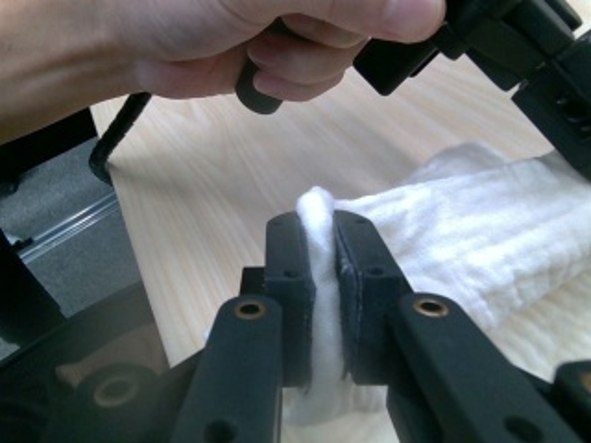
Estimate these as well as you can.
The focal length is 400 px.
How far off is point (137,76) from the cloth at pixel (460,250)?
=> Roughly 14.2cm.
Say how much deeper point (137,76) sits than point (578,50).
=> Roughly 4.3cm.
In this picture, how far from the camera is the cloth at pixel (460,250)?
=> Roughly 12.9cm.
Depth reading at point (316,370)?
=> Roughly 8.4cm.
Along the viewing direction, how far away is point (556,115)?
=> Roughly 13.3cm.
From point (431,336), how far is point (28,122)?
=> Roughly 19.4cm.
